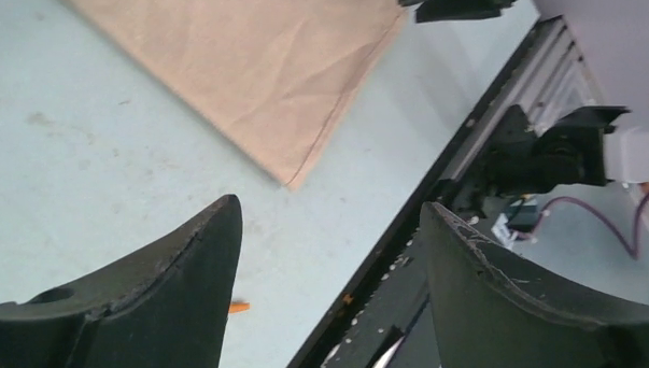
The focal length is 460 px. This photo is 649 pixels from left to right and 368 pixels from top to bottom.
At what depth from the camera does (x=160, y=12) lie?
351mm

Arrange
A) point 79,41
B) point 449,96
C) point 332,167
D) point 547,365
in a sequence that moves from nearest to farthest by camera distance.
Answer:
point 547,365
point 79,41
point 332,167
point 449,96

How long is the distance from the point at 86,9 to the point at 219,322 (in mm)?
294

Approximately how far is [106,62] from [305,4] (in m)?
0.188

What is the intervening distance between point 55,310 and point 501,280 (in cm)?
7.2

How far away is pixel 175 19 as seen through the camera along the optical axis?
356mm

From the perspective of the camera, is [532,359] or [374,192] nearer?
[532,359]

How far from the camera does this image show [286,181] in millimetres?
407

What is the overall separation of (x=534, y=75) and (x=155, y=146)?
1.746 ft

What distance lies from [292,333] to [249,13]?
0.908ft

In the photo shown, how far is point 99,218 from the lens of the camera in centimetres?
32.4

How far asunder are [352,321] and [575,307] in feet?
1.265

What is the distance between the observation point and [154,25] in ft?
1.142

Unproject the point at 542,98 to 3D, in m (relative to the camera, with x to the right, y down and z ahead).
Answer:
(0.312, -0.122, 0.646)

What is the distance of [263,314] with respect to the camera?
1.272ft

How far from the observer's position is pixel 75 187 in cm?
31.7

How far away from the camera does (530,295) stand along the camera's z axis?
0.075 meters

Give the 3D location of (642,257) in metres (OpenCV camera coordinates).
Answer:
(0.539, 0.125, 0.777)

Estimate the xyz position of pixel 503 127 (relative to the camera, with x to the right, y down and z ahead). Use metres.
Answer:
(0.227, -0.072, 0.580)

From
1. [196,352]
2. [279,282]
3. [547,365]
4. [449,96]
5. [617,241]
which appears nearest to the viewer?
[547,365]

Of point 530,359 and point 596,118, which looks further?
point 596,118

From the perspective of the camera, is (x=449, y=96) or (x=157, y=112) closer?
(x=157, y=112)

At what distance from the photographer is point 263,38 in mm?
400
